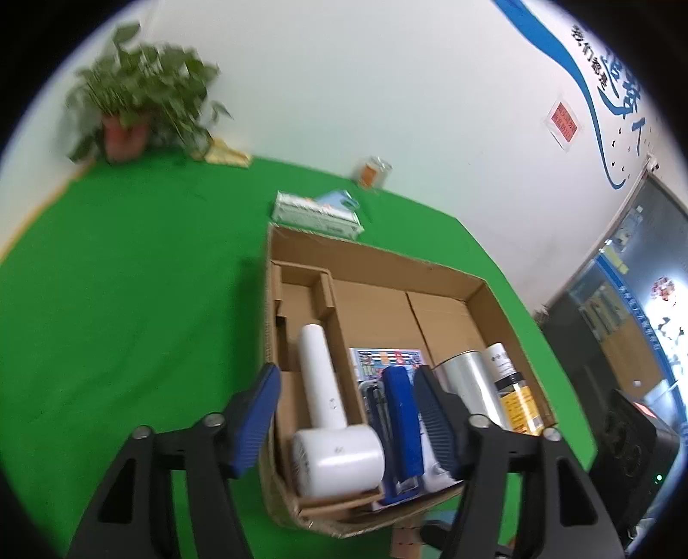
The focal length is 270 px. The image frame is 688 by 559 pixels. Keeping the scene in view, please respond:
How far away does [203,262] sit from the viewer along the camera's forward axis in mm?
366

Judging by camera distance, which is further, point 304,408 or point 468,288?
point 468,288

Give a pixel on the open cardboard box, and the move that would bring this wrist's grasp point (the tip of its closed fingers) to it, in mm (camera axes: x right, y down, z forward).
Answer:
(378, 266), offset (56, -83, 318)

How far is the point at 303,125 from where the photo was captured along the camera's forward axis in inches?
27.88

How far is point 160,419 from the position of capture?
198 millimetres

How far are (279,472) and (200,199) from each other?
531 millimetres

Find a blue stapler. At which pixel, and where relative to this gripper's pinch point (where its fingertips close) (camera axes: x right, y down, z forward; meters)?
(402, 430), offset (0.051, 0.087, 0.081)

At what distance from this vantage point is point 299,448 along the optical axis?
0.523 feet

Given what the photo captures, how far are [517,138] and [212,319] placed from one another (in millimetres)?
1257

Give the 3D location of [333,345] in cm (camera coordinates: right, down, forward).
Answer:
(-1.3, 5.5, 28.5)

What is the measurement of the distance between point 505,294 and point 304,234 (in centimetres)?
70.8

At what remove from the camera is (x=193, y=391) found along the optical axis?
9.30 inches

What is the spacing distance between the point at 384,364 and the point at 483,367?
138 millimetres

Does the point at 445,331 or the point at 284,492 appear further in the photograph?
the point at 445,331

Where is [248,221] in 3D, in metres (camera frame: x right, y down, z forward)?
(-0.194, -0.147, 0.485)

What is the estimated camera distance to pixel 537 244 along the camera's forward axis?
1.355 m

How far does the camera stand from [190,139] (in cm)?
56.1

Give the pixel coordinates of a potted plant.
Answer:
(133,112)

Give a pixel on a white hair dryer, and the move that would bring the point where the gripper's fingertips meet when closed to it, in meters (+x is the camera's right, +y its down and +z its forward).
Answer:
(331, 434), offset (-0.010, 0.065, 0.040)

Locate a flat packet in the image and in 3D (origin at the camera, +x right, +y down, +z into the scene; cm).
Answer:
(318, 213), at (-5.7, -17.0, 52.7)

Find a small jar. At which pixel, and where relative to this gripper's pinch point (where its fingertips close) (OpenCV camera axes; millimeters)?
(372,172), offset (87, -441, 672)

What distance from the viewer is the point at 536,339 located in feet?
2.121

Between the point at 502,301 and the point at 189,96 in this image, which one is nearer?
the point at 189,96
